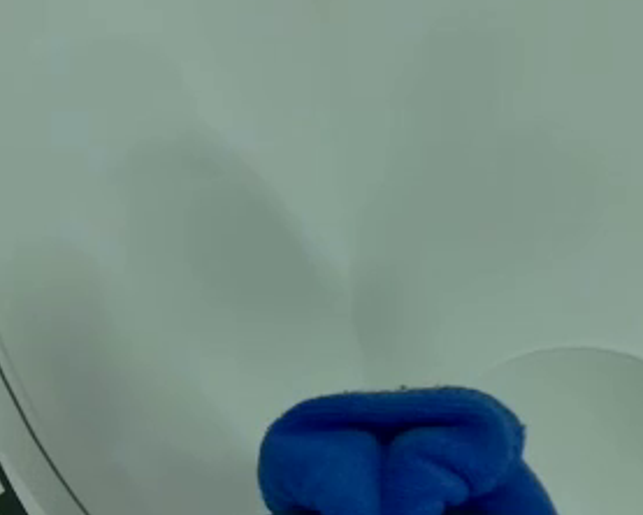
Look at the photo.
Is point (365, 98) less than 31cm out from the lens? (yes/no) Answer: no
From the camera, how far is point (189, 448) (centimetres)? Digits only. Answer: 58.9
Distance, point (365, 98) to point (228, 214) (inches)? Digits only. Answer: 15.2
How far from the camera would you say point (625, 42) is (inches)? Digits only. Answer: 14.0
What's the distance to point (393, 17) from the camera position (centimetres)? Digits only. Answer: 69.4
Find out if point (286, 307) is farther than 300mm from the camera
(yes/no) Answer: yes
